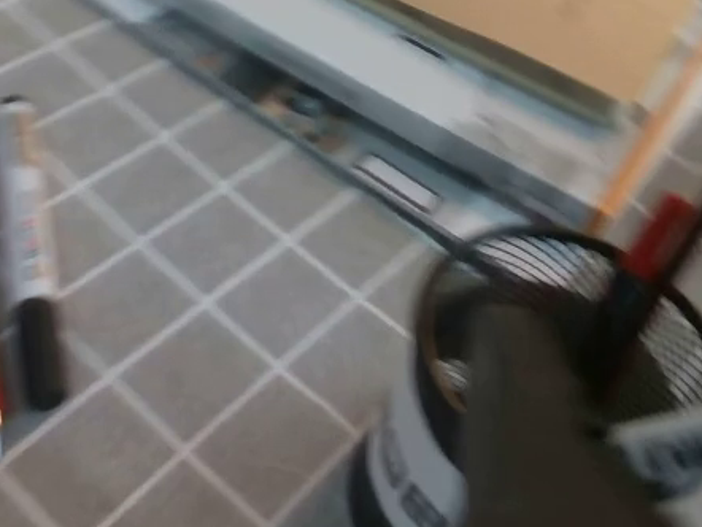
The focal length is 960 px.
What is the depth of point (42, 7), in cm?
47.7
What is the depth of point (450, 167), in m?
0.443
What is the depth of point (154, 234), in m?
0.391
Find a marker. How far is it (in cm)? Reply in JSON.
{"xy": [19, 178], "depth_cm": 37.9}
